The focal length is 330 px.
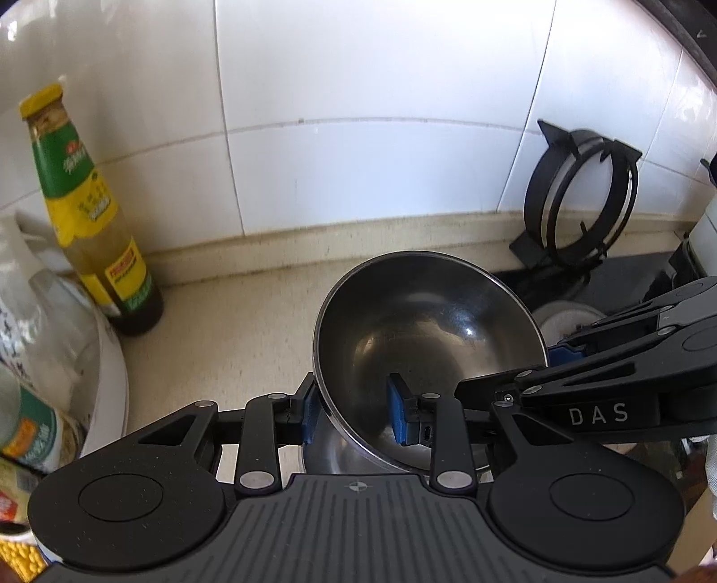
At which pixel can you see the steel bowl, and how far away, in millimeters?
(426, 341), 173 millimeters

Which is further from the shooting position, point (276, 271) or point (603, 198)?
point (603, 198)

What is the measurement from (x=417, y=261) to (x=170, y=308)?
0.293 meters

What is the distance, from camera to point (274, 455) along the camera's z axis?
0.224ft

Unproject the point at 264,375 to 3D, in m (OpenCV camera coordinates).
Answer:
(-0.086, 0.068, 0.294)

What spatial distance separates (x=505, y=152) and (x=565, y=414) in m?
0.351

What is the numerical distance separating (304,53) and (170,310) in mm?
292

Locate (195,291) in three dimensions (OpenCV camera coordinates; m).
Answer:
(-0.185, -0.010, 0.348)

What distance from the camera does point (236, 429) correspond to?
9.1 cm

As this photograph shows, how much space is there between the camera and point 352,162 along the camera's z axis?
315mm

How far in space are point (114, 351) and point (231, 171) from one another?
0.671 feet

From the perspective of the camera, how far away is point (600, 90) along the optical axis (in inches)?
11.08

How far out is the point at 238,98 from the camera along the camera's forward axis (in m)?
0.234

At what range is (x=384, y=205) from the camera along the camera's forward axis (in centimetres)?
36.9

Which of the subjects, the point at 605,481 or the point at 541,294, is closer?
the point at 605,481

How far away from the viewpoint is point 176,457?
0.062 meters

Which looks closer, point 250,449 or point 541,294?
point 250,449

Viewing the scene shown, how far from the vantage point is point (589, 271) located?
415 millimetres
